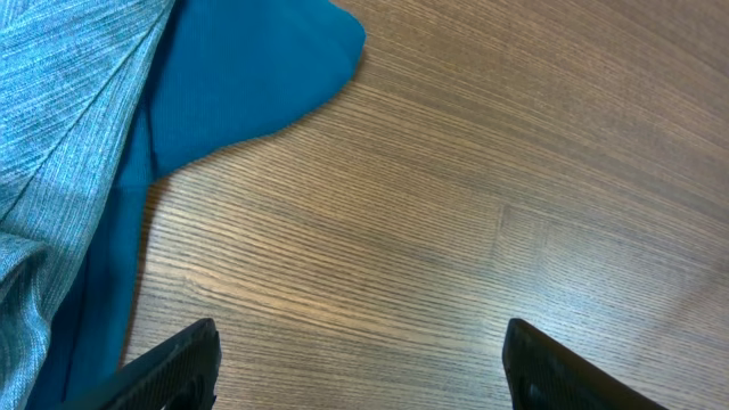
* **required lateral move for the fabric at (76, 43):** left
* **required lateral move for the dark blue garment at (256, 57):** left
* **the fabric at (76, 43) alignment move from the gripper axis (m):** left by 0.11 / up by 0.07
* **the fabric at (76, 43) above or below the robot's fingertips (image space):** above
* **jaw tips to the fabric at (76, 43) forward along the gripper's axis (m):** 0.08
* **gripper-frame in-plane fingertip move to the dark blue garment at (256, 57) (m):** left by 0.05 / up by 0.06
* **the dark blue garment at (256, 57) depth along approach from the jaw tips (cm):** 13
